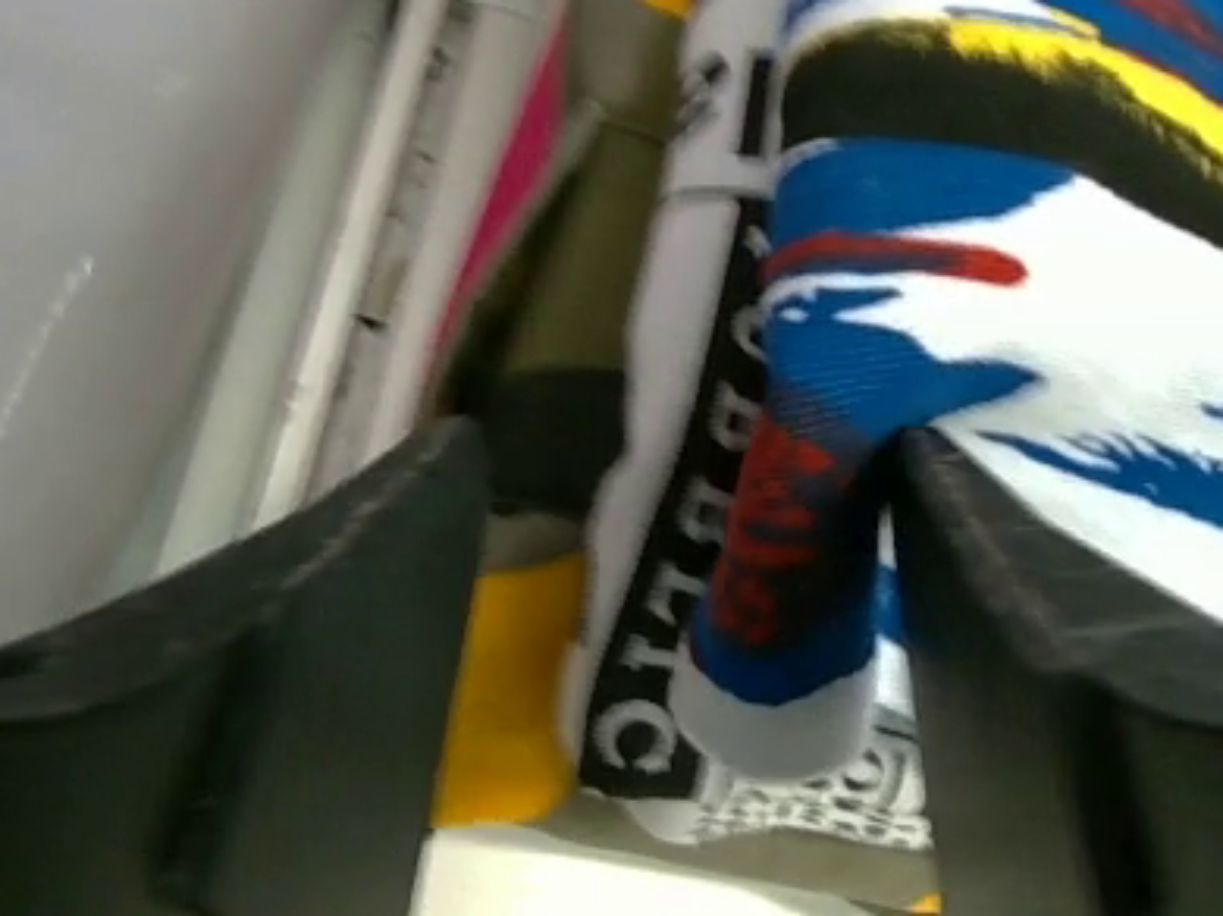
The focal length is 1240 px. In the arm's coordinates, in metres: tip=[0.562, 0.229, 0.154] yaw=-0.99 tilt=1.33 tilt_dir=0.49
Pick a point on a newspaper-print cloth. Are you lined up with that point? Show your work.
Newspaper-print cloth: pixel (704, 271)
Going straight down, the gripper lands at: (655, 477)
Offset right in the picture ≈ 0.005 m
Offset up in the picture ≈ 0.030 m
Picture right, in the arm's axes = (cos(yaw), sin(yaw)) = (cos(-0.99), sin(-0.99)) = (0.549, -0.836)
Picture up, in the arm's axes = (-sin(yaw), cos(yaw)) = (0.836, 0.549)
Move = offset right × picture right + offset up × picture up = 0.005 × (0.549, -0.836) + 0.030 × (0.836, 0.549) = (0.028, 0.012) m
Goal = tip + move = (0.562, 0.229) + (0.028, 0.012) = (0.590, 0.241) m
Length of the move = √(0.028² + 0.012²) = 0.030 m
Lined up (within 0.02 m)? 0.030 ≥ 0.02, so no
